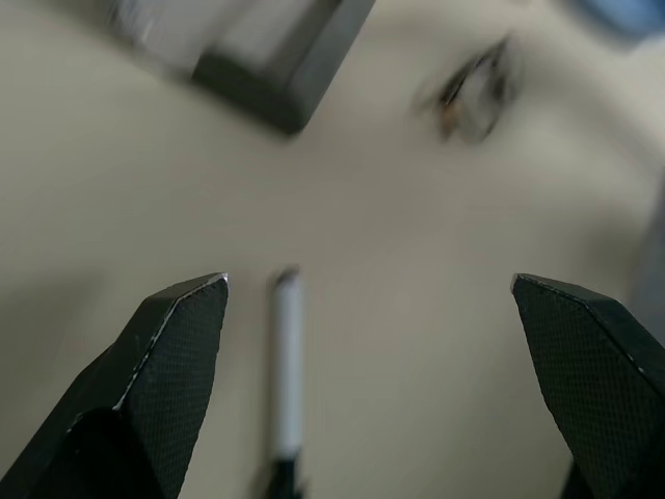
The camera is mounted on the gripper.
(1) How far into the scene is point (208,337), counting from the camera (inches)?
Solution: 3.5
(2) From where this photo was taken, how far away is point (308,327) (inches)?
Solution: 6.6
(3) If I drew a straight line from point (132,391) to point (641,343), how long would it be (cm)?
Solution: 7.8
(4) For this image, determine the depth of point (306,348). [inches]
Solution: 6.4
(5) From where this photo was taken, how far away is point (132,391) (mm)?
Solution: 58
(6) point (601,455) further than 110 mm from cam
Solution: no
